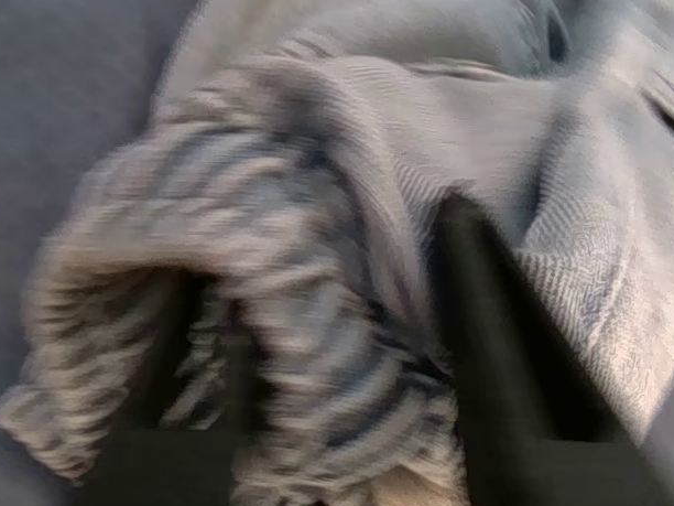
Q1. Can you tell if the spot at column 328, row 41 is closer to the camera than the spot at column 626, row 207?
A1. no

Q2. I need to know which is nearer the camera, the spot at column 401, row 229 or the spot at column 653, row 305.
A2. the spot at column 401, row 229

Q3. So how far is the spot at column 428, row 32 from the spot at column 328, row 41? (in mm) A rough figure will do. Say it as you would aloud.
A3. forty millimetres

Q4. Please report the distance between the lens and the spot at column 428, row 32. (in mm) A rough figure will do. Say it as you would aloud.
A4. two hundred forty-eight millimetres

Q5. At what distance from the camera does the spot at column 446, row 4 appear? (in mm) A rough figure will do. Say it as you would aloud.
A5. two hundred fifty-nine millimetres

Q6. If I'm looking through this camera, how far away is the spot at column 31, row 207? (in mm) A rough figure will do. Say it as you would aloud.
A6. one hundred seventy-five millimetres

